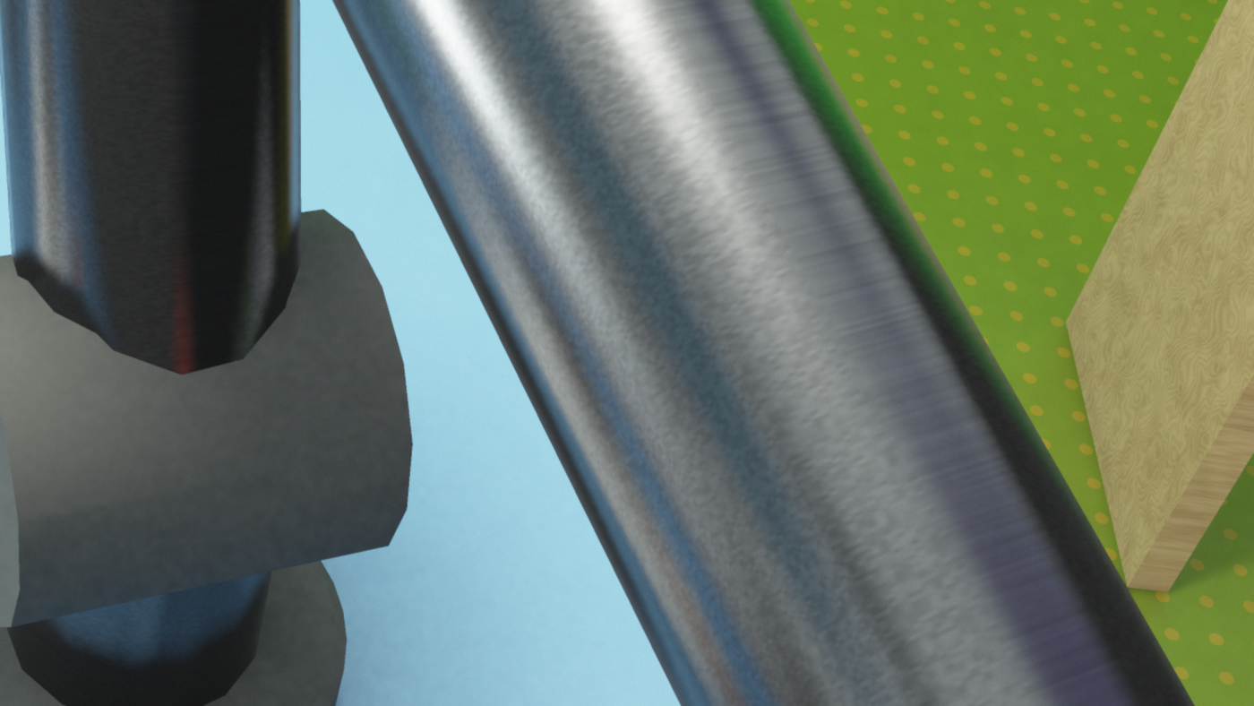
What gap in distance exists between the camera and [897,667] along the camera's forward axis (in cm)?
38.4

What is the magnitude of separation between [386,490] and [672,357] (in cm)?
28.4

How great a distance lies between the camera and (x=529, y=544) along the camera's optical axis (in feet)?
2.834

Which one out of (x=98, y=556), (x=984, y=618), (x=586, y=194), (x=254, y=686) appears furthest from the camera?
(x=254, y=686)

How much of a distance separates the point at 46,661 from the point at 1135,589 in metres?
1.433

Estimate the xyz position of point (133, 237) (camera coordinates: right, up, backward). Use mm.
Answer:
(-128, 30, -626)

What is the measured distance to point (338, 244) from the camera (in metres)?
0.684

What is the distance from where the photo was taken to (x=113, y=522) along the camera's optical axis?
0.640 meters

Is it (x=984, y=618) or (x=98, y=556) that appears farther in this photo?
(x=98, y=556)

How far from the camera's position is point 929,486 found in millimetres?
394

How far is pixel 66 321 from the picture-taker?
2.100ft

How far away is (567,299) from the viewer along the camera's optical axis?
421mm

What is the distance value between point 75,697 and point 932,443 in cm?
40.4

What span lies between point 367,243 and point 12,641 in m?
0.264

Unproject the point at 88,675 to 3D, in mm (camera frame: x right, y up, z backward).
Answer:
(-161, -96, -719)

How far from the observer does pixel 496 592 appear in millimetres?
845

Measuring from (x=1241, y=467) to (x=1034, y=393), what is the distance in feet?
0.932

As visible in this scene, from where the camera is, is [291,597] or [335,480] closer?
[335,480]

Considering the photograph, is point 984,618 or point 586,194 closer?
point 984,618

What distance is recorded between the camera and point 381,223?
0.962 m

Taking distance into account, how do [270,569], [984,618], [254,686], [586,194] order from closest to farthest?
1. [984,618]
2. [586,194]
3. [270,569]
4. [254,686]

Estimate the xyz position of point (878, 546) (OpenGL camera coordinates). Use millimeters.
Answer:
(41, -31, -391)

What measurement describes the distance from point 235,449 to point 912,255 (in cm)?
27.8
